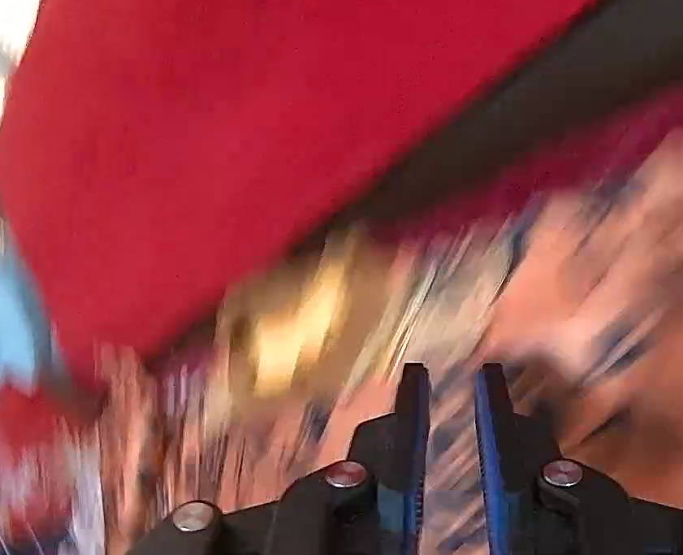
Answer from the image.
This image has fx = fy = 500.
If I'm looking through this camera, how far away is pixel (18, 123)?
65 cm.
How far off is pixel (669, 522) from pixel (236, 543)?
7 cm.
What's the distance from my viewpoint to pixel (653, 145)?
19 cm.
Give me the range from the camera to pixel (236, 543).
8 cm.
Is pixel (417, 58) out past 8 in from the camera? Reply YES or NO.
YES.
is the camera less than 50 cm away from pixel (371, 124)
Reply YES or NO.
YES.
